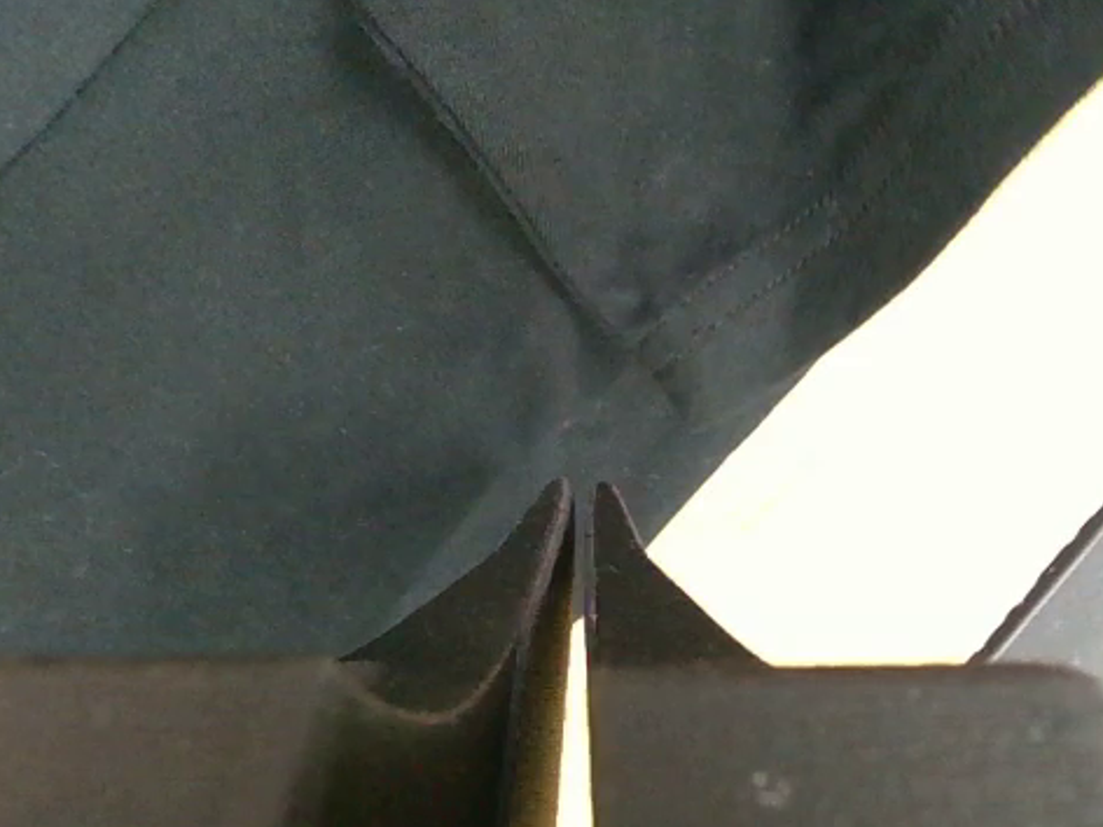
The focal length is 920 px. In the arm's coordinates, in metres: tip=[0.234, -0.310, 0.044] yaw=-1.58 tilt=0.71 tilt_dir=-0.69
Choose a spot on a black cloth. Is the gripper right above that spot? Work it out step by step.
Black cloth: pixel (358, 174)
Where the gripper would land: (520, 447)
Offset right in the picture: about -0.025 m
Offset up in the picture: about 0.051 m
Picture right, in the arm's axes = (cos(yaw), sin(yaw)) = (cos(-1.58), sin(-1.58)) = (-0.009, -1.000)
Picture up, in the arm's axes = (-sin(yaw), cos(yaw)) = (1.000, -0.009)
Move = offset right * picture right + offset up * picture up = -0.025 * (-0.009, -1.000) + 0.051 * (1.000, -0.009) = (0.051, 0.025) m
New position = tip + move = (0.234, -0.310) + (0.051, 0.025) = (0.285, -0.285) m
Length of the move = sqrt(0.051^2 + 0.025^2) = 0.057 m
Lined up (within 0.02 m)? 0.057 >= 0.02, so no
